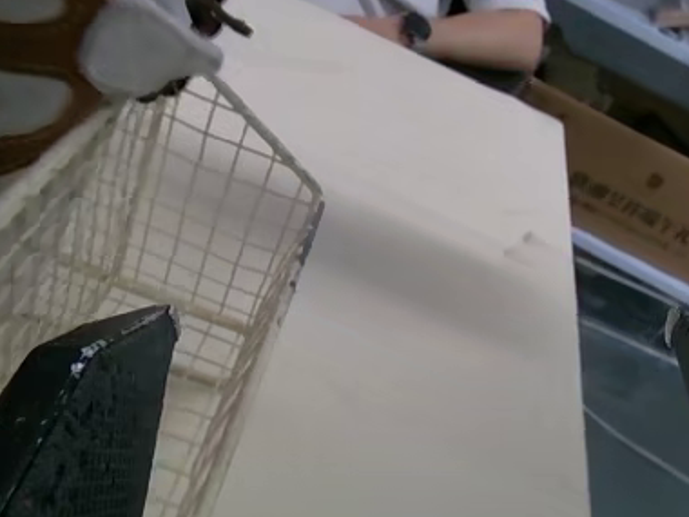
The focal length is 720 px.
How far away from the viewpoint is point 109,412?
7.6 cm

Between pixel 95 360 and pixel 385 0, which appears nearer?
pixel 95 360

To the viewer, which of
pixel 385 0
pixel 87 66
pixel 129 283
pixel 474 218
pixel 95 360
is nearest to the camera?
pixel 95 360

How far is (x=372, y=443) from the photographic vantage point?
32.3 cm

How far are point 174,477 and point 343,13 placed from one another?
0.86m

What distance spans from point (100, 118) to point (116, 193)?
0.374 feet

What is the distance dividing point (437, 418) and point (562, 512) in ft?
0.24

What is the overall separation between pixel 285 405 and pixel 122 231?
105mm

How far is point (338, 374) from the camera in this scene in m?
0.35

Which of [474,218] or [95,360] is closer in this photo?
[95,360]

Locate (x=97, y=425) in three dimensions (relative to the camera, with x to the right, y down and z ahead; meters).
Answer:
(-0.025, 0.017, 0.073)

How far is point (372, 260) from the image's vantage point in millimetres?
430

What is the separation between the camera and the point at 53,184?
0.556ft

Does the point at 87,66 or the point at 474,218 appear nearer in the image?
the point at 87,66

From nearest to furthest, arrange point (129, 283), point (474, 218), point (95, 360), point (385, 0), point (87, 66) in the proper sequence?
point (95, 360), point (87, 66), point (129, 283), point (474, 218), point (385, 0)

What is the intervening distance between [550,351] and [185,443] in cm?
23.6

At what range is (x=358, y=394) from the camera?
1.125 feet

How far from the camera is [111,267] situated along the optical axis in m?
0.32

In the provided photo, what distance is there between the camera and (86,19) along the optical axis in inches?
6.04

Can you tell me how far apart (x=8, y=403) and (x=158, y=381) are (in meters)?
0.03

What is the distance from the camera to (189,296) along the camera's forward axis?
35.0 cm

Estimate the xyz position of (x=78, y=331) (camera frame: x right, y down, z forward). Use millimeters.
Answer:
(-31, 8, 83)

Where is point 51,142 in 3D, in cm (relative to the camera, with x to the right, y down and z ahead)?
(-7.1, -2.8, 17.5)
